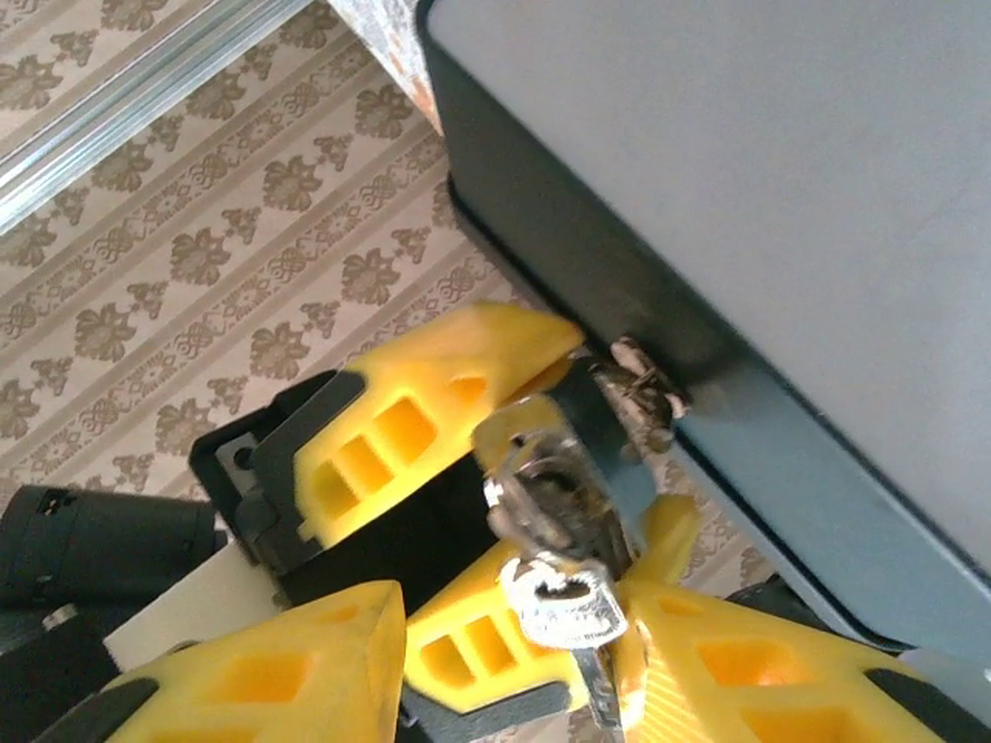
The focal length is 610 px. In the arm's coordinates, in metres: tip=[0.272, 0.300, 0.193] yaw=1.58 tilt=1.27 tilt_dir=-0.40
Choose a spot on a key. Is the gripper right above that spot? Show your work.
Key: at (567, 607)
Where the gripper would land: (625, 505)
Error right in the picture ≈ 0.003 m
Error up in the picture ≈ 0.011 m (measured in the arm's xy plane; from this camera angle, the point appears below the landing spot)
Picture right, in the arm's axes = (cos(yaw), sin(yaw)) = (cos(1.58), sin(1.58)) = (-0.009, 1.000)
Picture up, in the arm's axes = (-sin(yaw), cos(yaw)) = (-1.000, -0.009)
Move = error right × picture right + error up × picture up = 0.003 × (-0.009, 1.000) + 0.011 × (-1.000, -0.009) = (-0.011, 0.003) m
Target = tip + move = (0.272, 0.300) + (-0.011, 0.003) = (0.261, 0.303) m
Distance to move = √((-0.011)² + 0.003²) = 0.011 m
Lined up (within 0.02 m)? 0.011 < 0.02, so yes
